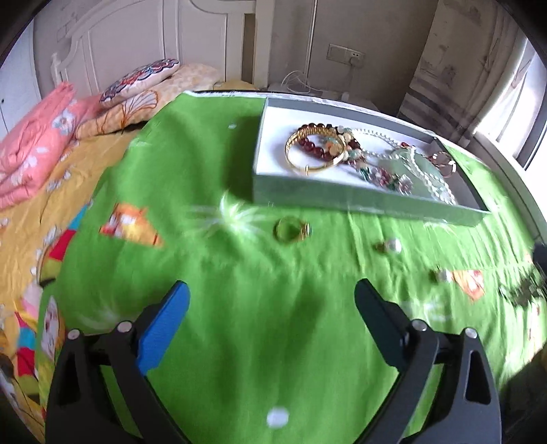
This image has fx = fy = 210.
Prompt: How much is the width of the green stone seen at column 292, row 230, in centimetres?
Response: roughly 2.7 centimetres

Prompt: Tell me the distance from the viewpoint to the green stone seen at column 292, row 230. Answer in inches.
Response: roughly 6.2 inches

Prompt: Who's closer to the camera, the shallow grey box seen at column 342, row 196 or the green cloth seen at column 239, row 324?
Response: the green cloth

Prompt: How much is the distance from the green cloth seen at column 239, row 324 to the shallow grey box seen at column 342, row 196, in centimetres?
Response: roughly 11.8 centimetres

